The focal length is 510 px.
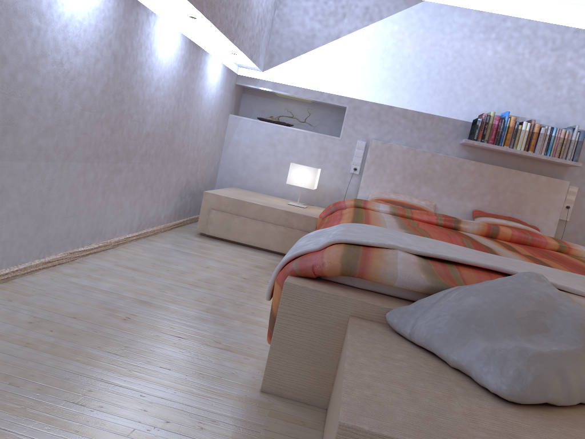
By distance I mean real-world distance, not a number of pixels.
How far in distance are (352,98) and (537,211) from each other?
181cm

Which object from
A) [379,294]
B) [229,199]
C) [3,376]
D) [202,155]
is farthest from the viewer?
[202,155]

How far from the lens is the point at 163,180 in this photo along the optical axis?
3.40m

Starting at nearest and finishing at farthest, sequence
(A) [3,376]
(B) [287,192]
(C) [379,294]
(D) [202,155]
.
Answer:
(A) [3,376] < (C) [379,294] < (D) [202,155] < (B) [287,192]

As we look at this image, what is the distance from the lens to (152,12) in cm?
271

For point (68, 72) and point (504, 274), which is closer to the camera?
point (504, 274)

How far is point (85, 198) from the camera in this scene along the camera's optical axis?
2479mm

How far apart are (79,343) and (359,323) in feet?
2.94

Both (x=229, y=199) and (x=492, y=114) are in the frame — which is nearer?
(x=229, y=199)

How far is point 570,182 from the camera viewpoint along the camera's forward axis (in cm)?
422

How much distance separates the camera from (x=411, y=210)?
11.7 ft

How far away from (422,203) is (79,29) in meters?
2.97

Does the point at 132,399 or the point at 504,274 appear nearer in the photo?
the point at 132,399

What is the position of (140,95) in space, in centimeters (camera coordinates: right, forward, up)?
(-84, 279, 68)

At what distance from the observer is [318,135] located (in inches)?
176

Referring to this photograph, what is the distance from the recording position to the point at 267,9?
4142 mm

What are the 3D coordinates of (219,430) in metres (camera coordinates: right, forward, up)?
(-0.19, 1.31, -0.55)

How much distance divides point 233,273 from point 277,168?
1849mm

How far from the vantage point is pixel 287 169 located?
14.9 feet

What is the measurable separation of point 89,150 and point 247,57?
6.06 feet

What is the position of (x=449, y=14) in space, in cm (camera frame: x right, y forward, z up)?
(131, 422, 171)

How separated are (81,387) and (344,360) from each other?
73cm

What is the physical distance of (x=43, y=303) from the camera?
6.16 feet
